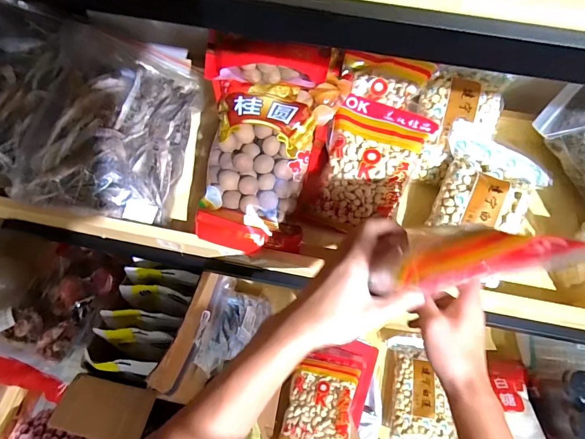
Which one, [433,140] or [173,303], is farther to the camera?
[173,303]

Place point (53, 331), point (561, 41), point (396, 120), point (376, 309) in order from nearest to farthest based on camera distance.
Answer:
point (561, 41) → point (376, 309) → point (396, 120) → point (53, 331)

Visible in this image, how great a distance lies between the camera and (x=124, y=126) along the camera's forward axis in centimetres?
51.6

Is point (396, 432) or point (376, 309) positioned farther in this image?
point (396, 432)

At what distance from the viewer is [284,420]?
2.337 feet

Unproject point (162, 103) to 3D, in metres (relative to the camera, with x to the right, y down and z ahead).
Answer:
(-0.200, -0.179, 0.567)

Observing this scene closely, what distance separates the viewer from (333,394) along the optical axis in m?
0.73

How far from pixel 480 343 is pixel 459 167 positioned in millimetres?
256

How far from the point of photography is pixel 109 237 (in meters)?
0.55

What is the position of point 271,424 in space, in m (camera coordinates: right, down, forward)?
(-0.041, 0.406, 0.728)

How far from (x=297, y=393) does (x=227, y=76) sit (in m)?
0.60

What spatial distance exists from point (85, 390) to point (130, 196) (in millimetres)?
347

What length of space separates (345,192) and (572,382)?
0.55 metres

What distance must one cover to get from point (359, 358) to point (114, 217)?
1.921 feet

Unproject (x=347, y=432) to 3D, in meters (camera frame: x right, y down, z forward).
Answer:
(0.103, 0.398, 0.686)

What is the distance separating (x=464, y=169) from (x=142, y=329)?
0.58 meters

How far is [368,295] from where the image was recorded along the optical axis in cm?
35.9

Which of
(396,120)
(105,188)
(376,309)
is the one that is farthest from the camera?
(396,120)

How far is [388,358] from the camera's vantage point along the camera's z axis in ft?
2.67

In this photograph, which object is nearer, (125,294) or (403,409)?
(125,294)

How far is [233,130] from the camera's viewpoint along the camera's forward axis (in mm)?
493

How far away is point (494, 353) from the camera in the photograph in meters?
0.83

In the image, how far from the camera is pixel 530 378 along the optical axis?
773mm
